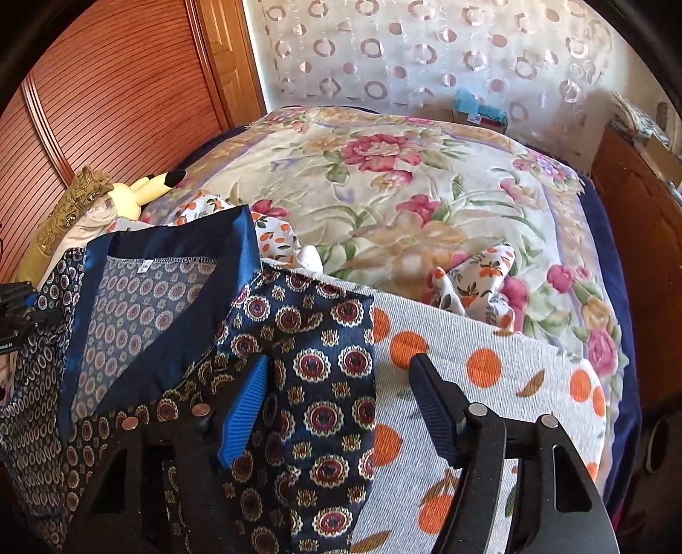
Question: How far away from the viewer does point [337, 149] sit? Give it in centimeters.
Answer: 77.2 cm

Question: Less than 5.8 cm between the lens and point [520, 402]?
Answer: no

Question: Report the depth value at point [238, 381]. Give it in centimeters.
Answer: 8.9 cm

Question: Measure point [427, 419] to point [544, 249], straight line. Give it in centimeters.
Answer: 61.7 cm

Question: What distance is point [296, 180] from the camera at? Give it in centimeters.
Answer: 68.3 cm

